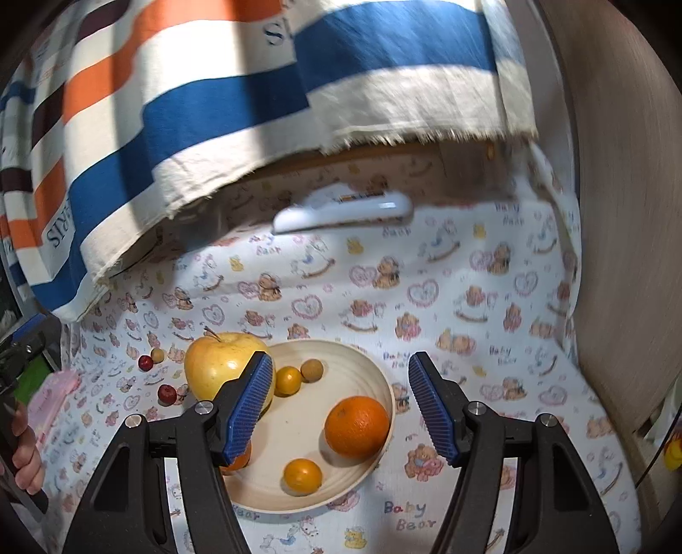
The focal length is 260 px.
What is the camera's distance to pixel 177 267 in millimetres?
290

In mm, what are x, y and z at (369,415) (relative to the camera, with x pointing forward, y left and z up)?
(170, -20, -91)

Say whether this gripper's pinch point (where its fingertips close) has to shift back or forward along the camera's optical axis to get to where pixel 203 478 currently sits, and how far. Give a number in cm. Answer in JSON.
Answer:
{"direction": "back", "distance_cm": 8.6}

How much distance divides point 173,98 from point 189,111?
0.022 m

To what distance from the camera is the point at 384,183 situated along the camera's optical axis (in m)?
0.326

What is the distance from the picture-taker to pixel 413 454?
0.173 meters

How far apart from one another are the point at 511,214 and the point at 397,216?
0.423ft

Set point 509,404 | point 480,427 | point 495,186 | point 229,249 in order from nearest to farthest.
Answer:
point 480,427, point 509,404, point 495,186, point 229,249

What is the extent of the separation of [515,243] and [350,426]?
0.248 m

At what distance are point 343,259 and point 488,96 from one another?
0.669ft

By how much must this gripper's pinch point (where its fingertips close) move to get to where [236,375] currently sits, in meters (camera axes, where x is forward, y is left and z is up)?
(0.064, 0.087, -0.035)

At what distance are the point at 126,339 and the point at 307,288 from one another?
384 millimetres

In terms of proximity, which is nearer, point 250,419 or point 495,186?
point 250,419

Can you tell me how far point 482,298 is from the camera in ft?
0.872

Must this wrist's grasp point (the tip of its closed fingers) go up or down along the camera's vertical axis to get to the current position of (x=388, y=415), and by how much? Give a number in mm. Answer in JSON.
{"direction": "down", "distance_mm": 67}

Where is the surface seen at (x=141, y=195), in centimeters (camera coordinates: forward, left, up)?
(21.8, 22.5, 10.3)

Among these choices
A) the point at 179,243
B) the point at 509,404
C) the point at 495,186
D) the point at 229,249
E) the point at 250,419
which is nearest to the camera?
the point at 250,419

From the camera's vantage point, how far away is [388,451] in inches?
7.15

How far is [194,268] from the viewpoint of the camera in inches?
11.22

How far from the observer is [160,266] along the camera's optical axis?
0.297 meters

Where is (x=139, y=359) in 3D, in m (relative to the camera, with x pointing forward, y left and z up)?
(0.316, 0.324, -0.114)

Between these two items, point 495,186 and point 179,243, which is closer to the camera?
point 495,186

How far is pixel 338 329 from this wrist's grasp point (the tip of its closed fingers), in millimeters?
181

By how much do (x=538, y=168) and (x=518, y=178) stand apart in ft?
0.175

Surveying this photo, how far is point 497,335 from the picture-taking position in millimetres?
267

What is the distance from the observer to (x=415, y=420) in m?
0.203
